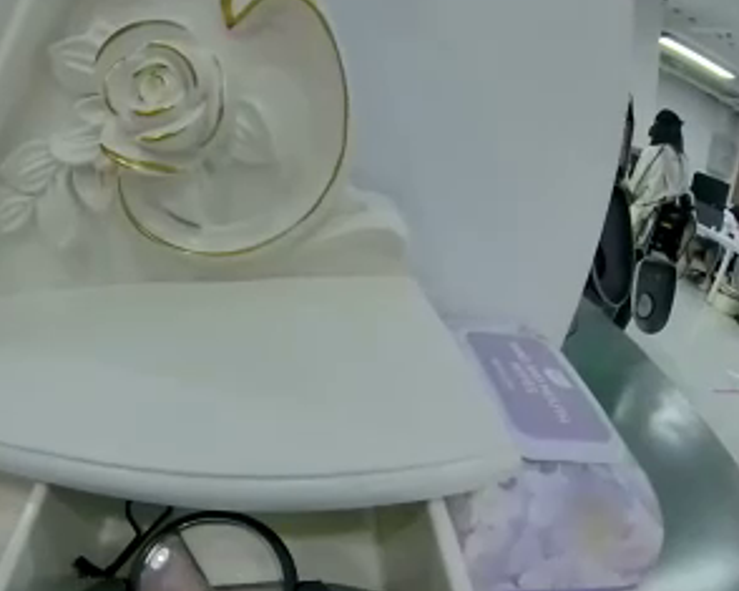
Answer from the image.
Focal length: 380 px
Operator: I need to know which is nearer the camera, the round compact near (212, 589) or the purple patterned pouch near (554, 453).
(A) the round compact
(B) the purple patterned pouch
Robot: (A)
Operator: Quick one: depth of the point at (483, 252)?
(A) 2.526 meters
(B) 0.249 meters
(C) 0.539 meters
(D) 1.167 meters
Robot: (B)
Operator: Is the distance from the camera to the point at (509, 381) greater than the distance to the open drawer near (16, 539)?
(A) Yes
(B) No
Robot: (A)
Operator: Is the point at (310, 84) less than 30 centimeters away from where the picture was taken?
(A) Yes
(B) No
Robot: (A)
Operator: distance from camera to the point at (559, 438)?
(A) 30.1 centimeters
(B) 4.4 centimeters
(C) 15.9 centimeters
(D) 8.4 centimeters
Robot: (C)
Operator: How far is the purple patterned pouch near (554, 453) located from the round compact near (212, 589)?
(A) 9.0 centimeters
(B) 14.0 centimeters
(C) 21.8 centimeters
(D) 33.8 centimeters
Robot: (B)
